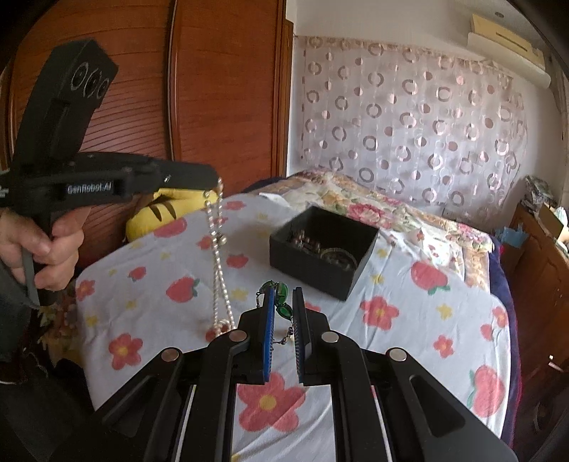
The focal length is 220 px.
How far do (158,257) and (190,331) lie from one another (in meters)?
0.174

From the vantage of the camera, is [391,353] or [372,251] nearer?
[391,353]

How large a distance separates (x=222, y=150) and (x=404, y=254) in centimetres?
97.6

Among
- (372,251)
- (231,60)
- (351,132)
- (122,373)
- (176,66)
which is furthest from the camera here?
(351,132)

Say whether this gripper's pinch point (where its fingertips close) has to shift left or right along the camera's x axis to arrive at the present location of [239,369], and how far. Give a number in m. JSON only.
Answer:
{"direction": "left", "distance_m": 0.017}

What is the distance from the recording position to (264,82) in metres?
1.029

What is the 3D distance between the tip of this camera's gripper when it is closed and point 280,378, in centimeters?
12.1

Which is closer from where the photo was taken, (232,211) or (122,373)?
(122,373)

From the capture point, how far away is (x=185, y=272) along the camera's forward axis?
314 mm

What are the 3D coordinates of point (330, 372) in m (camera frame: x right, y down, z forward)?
(0.016, 0.046, 0.065)

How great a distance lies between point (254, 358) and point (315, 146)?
2.337 meters

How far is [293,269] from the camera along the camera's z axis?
30.7 centimetres

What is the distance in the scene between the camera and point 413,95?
134.2cm

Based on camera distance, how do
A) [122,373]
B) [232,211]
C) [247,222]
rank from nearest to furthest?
[122,373] → [247,222] → [232,211]

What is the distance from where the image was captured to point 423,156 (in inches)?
61.58

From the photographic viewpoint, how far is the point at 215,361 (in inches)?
2.49

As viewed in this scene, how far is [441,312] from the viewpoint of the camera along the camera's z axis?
0.823ft

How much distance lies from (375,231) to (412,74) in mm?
1944

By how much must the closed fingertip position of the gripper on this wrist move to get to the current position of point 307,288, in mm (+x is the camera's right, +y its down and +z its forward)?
(32, 32, 171)

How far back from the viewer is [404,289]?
0.295 m

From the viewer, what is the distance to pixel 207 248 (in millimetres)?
370

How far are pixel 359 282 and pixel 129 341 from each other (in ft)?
1.080

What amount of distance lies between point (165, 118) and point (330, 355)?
0.995m

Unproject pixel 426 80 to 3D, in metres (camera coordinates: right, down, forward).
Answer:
(1.223, -1.362, 1.191)

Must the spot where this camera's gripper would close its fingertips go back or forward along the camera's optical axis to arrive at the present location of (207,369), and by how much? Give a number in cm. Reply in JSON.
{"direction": "back", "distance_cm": 7.0}

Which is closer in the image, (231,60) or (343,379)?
(343,379)

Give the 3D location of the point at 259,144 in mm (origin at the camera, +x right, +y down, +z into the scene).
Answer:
(-145, -572, 1228)
